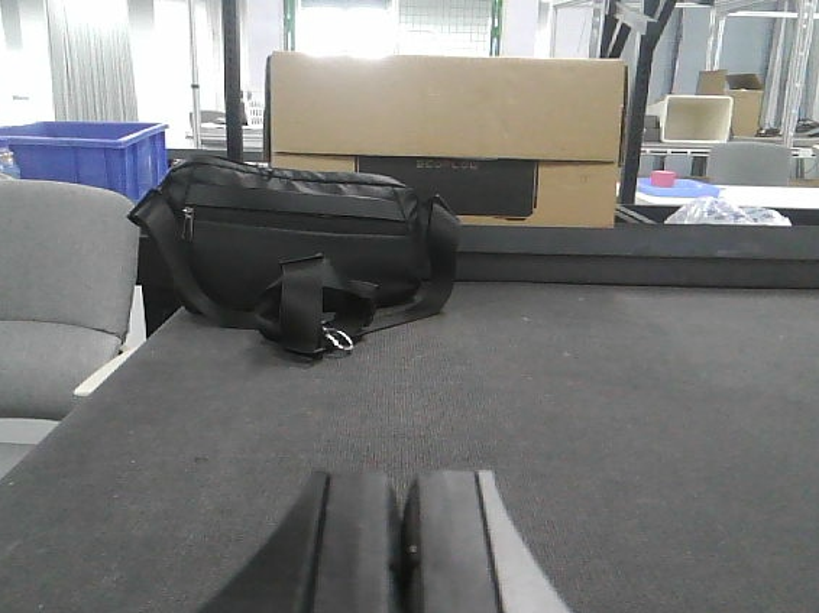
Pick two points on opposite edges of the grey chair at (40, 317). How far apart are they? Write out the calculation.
Physical span ≈ 38.5 cm
Edge pixels: (40, 182), (40, 418)
Apparent span = 418 - 182 = 236 px
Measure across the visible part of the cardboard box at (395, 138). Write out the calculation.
Physical span ≈ 45.3 cm
Edge pixels: (266, 136), (620, 144)
Apparent span = √((620 - 266)² + (144 - 136)²) = 354 px
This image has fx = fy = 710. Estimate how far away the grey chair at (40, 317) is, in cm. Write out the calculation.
Distance from the camera = focal length × physical span / apparent span = 710 × 38.5 / 236 = 115.8 cm
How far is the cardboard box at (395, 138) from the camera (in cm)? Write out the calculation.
Distance from the camera = focal length × physical span / apparent span = 710 × 45.3 / 354 = 90.9 cm
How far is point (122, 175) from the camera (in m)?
1.431
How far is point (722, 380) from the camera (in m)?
0.620
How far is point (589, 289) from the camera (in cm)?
91.2
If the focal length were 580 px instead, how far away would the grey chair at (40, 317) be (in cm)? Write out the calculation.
Distance from the camera = focal length × physical span / apparent span = 580 × 38.5 / 236 = 94.6 cm
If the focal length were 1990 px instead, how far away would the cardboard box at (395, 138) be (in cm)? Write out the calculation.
Distance from the camera = focal length × physical span / apparent span = 1990 × 45.3 / 354 = 254.7 cm
